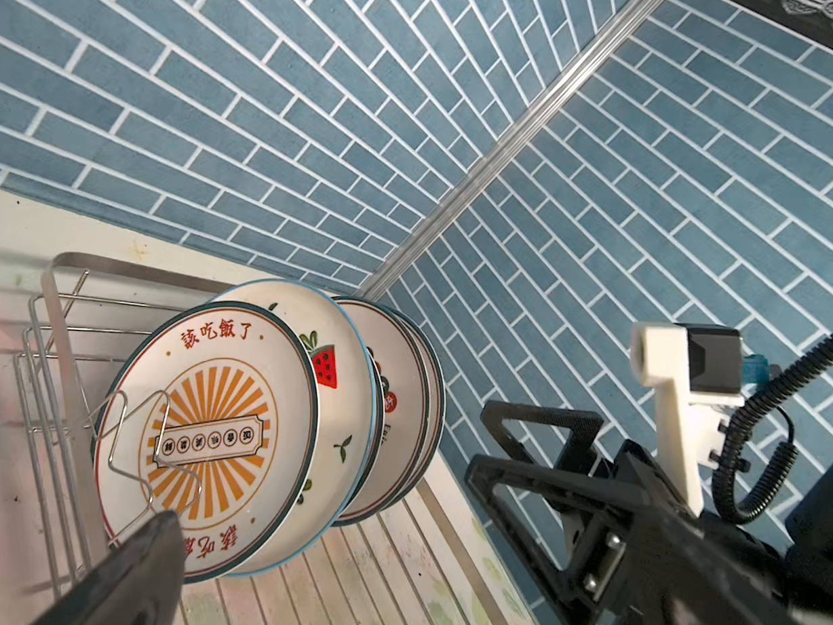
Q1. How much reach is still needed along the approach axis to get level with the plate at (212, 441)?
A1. 7.4 inches

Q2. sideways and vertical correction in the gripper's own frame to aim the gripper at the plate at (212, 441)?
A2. 5.5 inches to the left / 6.8 inches down

